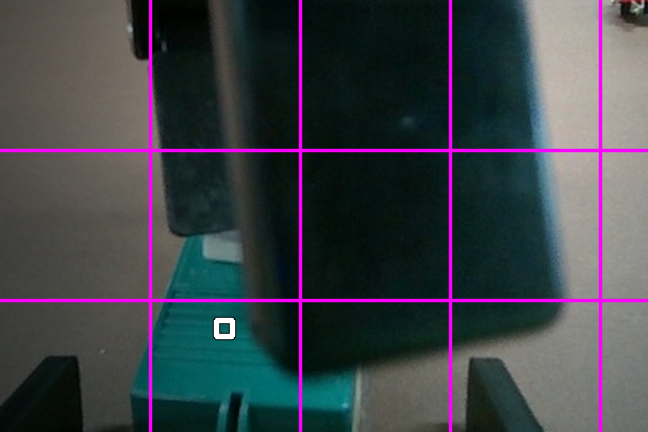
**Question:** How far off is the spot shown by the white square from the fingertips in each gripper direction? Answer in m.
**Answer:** left: 0.008 meters / up: 0.027 meters / back: 0.025 meters

